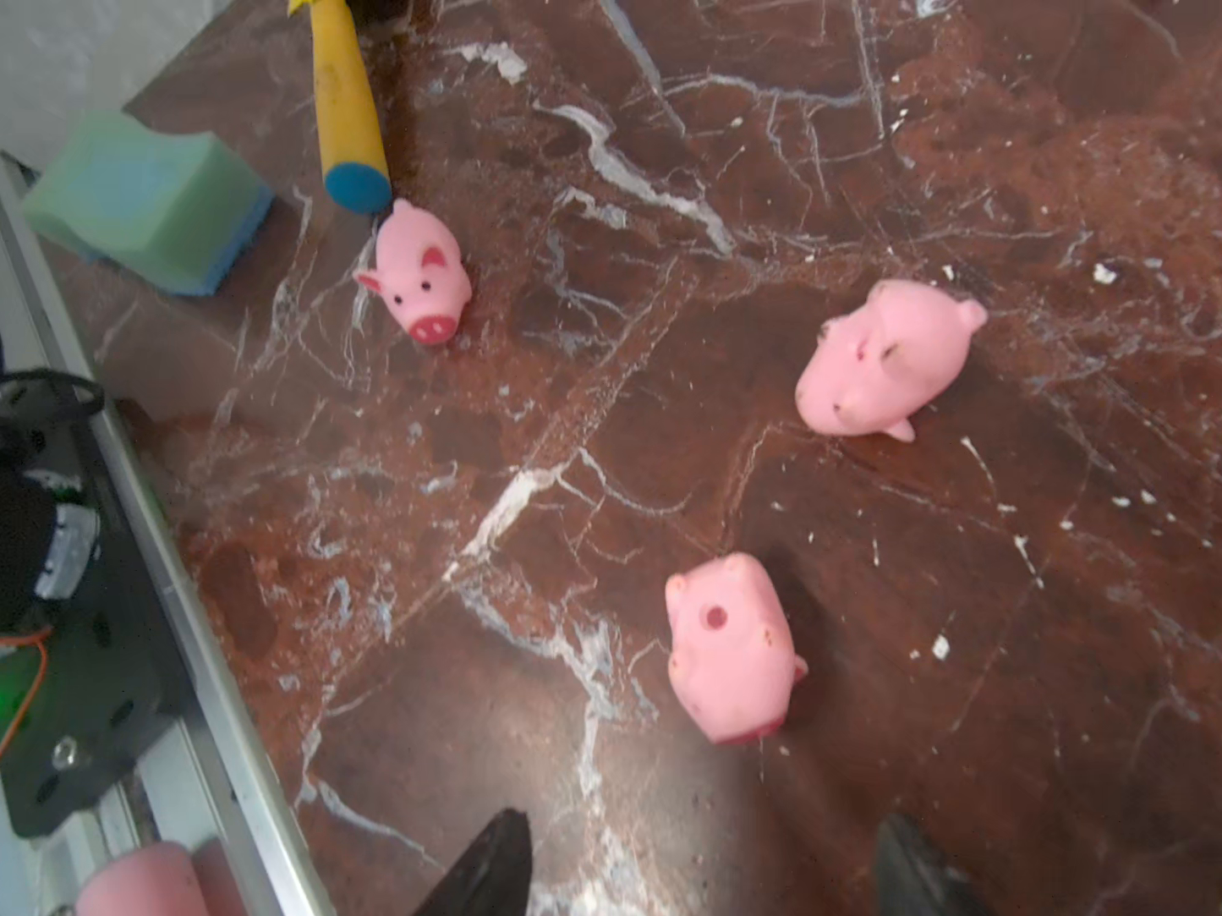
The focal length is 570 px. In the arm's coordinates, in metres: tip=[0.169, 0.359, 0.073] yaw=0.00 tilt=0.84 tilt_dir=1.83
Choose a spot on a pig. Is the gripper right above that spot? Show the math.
Pig: pixel (893, 350)
Spot straight below the gripper: (754, 795)
Offset right in the picture ≈ 0.045 m
Offset up in the picture ≈ 0.097 m
Picture right, in the arm's axes = (cos(yaw), sin(yaw)) = (cos(0.00), sin(0.00)) = (1.000, 0.000)
Picture up, in the arm's axes = (-sin(yaw), cos(yaw)) = (0.000, 1.000)
Move = offset right × picture right + offset up × picture up = 0.045 × (1.000, 0.000) + 0.097 × (0.000, 1.000) = (0.045, 0.097) m
New position = tip + move = (0.169, 0.359) + (0.045, 0.097) = (0.214, 0.456) m
Length of the move = √(0.045² + 0.097²) = 0.107 m
Lined up (within 0.02 m)? 0.107 ≥ 0.02, so no
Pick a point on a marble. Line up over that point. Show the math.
Marble: pixel (1158, 611)
Spot straight below the gripper: (754, 795)
Offset right in the picture ≈ 0.103 m
Offset up in the picture ≈ 0.041 m
Picture right, in the arm's axes = (cos(yaw), sin(yaw)) = (cos(0.00), sin(0.00)) = (1.000, 0.000)
Picture up, in the arm's axes = (-sin(yaw), cos(yaw)) = (0.000, 1.000)
Move = offset right × picture right + offset up × picture up = 0.103 × (1.000, 0.000) + 0.041 × (0.000, 1.000) = (0.103, 0.041) m
New position = tip + move = (0.169, 0.359) + (0.103, 0.041) = (0.272, 0.400) m
Length of the move = √(0.103² + 0.041²) = 0.111 m
Lined up before the move (within 0.02 m)? 0.111 ≥ 0.02, so no
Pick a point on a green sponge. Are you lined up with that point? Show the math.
Green sponge: pixel (160, 202)
Spot straight below the gripper: (754, 795)
Offset right in the picture ≈ -0.245 m
Offset up in the picture ≈ 0.220 m
Picture right, in the arm's axes = (cos(yaw), sin(yaw)) = (cos(0.00), sin(0.00)) = (1.000, 0.000)
Picture up, in the arm's axes = (-sin(yaw), cos(yaw)) = (0.000, 1.000)
Move = offset right × picture right + offset up × picture up = -0.245 × (1.000, 0.000) + 0.220 × (0.000, 1.000) = (-0.245, 0.220) m
New position = tip + move = (0.169, 0.359) + (-0.245, 0.220) = (-0.076, 0.579) m
Length of the move = √((-0.245)² + 0.220²) = 0.329 m
Lined up (within 0.02 m)? 0.329 ≥ 0.02, so no
